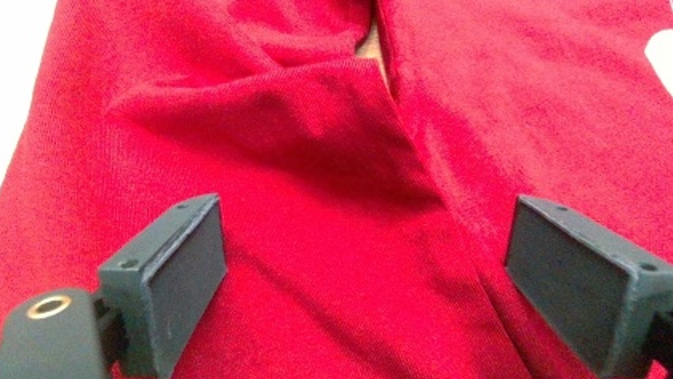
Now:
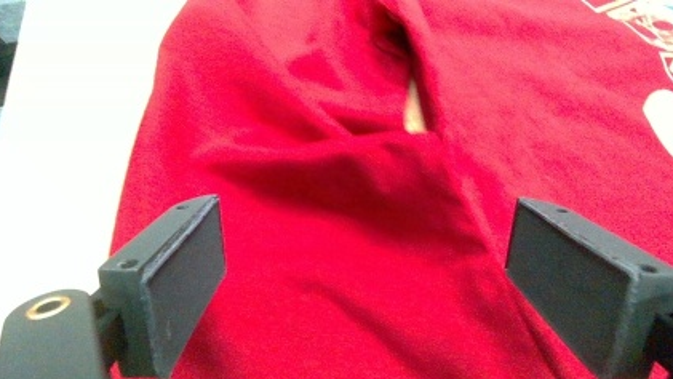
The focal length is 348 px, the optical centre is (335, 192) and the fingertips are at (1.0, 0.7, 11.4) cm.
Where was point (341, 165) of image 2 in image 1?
[267, 104]
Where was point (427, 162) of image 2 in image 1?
[367, 95]
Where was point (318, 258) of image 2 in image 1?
[249, 221]
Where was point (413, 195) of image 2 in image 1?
[351, 138]
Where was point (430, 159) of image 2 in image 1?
[371, 92]
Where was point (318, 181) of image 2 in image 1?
[242, 124]
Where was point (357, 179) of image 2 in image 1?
[285, 121]
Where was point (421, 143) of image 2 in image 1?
[359, 71]
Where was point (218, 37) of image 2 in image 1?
out of view
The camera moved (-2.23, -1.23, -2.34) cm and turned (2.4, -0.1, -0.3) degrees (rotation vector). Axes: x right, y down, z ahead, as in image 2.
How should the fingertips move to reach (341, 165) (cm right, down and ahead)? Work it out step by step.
In image 1: (267, 104)
Lens distortion: small
Without the rotation = (267, 104) rotated by (-2.4, 0.1, 0.3) degrees = (269, 119)
Parallax in x = 269 - 341 = -72 px
Pixels from centre = 269 - 335 = -66 px
Depth = (focal length × move right - pixels from centre × move ahead) / parallax = (348 × (-2.23) - (-66) × (-2.34)) / (-72) = (-776.04 - 154.44) / (-72) = -930.48 / (-72) = 12.9 cm
Right of the camera = (x - centre x) × depth / focal length = (341 - 335) × 12.9 / 348 = 0.2 cm
Down from the camera = (y - centre y) × depth / focal length = (165 - 192) × 12.9 / 348 = -1.0 cm
Offset = (right, down, depth) - fingertips = (0.2, -1.0, 12.9) - (1.0, 0.7, 11.4) = (-0.8, -1.7, 1.5) cm
Between the fingers? no
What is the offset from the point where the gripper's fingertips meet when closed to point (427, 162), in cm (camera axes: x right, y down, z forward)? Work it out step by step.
In image 1: (367, 95)
Lens distortion: small
Without the rotation = (367, 95) rotated by (-2.4, 0.1, 0.3) degrees = (368, 111)
Parallax in x = 368 - 427 = -59 px
Pixels from centre = 368 - 335 = 33 px
Depth = (focal length × move right - pixels from centre × move ahead) / parallax = (348 × (-2.23) - 33 × (-2.34)) / (-59) = (-776.04 - (-77.22)) / (-59) = -698.82 / (-59) = 11.8 cm
Right of the camera = (x - centre x) × depth / focal length = (427 - 335) × 11.8 / 348 = 3.1 cm
Down from the camera = (y - centre y) × depth / focal length = (162 - 192) × 11.8 / 348 = -1.0 cm
Offset = (right, down, depth) - fingertips = (3.1, -1.0, 11.8) - (1.0, 0.7, 11.4) = (2.1, -1.7, 0.4) cm
Between the fingers? maybe
